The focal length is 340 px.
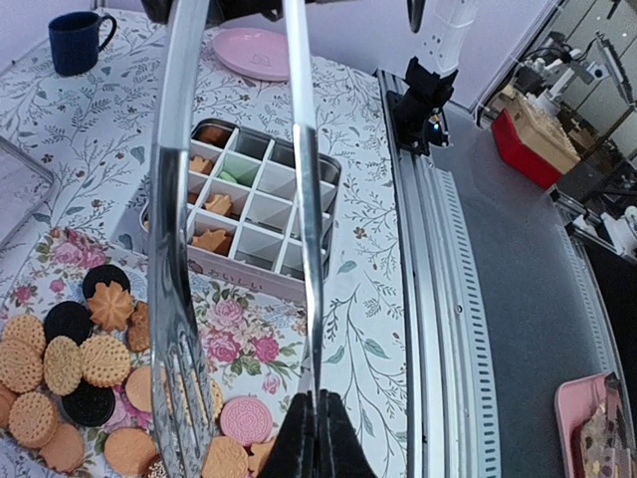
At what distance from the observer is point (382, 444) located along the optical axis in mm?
281

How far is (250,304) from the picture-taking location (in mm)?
318

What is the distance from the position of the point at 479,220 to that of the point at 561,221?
0.353 m

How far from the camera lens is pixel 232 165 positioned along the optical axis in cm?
36.0

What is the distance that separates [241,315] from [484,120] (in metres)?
0.840

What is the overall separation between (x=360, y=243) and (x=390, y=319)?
101mm

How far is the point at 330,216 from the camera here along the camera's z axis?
13.95 inches

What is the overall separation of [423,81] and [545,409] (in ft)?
1.815

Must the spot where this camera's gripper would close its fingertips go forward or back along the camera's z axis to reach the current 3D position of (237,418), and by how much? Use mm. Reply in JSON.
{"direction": "forward", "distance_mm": 155}

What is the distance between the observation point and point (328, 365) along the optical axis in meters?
0.314

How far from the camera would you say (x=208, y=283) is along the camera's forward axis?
30.8cm

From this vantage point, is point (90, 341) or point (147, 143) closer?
point (90, 341)

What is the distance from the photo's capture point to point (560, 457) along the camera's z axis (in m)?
0.319

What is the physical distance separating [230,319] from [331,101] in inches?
17.58

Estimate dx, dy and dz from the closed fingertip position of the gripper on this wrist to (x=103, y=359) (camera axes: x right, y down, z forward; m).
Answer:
(-0.170, 0.048, 0.129)

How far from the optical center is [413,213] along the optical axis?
0.482m

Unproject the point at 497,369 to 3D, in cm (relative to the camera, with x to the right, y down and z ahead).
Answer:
(23.5, 17.5, 37.2)

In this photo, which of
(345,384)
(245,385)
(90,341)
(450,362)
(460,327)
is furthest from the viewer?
(460,327)

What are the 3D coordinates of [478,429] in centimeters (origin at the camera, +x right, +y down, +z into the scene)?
(18.7, 22.4, 31.5)

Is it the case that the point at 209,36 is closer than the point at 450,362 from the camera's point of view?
No

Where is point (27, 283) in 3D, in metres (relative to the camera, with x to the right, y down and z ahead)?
(-0.273, 0.046, 0.240)

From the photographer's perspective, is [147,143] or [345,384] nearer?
[345,384]

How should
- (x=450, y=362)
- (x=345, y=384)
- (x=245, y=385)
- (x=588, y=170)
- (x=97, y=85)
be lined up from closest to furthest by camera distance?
(x=245, y=385) < (x=345, y=384) < (x=450, y=362) < (x=97, y=85) < (x=588, y=170)

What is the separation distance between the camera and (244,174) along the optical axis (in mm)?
363

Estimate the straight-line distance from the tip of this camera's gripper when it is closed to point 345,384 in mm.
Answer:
235

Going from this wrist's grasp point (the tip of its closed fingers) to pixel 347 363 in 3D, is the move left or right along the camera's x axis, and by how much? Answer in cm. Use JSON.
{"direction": "right", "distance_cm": 3.2}

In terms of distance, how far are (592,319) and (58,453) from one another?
2.746ft
